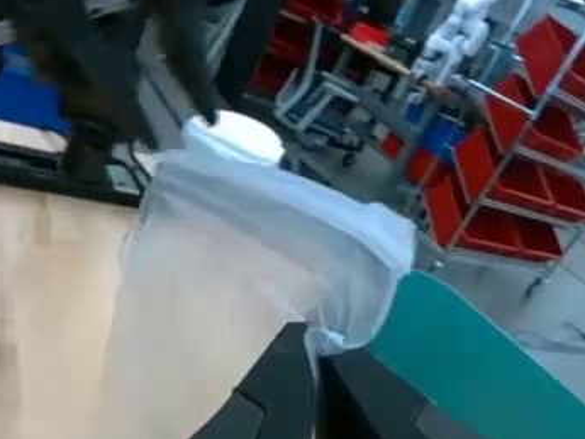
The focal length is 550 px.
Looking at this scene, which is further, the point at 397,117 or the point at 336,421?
the point at 397,117

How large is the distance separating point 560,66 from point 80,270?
115.01 inches

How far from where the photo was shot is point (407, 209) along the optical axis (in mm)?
3555

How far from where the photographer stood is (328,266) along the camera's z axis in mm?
118

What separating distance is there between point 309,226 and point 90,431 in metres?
0.33

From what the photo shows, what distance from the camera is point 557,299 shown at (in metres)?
4.15

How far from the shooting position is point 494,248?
3.37 m

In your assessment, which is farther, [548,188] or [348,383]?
[548,188]

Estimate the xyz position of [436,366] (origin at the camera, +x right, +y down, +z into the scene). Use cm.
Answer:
(14.9, 15.3, 56.9)

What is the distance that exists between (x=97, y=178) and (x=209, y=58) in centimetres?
41.9

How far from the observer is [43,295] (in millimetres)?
475

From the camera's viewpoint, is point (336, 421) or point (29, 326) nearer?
point (336, 421)

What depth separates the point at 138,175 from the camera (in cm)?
71.1

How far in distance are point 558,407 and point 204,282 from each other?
464 mm

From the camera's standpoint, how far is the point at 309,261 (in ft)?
0.40

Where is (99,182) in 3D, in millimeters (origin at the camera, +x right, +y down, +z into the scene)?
(-237, -45, 664)

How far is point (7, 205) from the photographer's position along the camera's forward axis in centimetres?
57.2

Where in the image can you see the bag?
(343, 322)
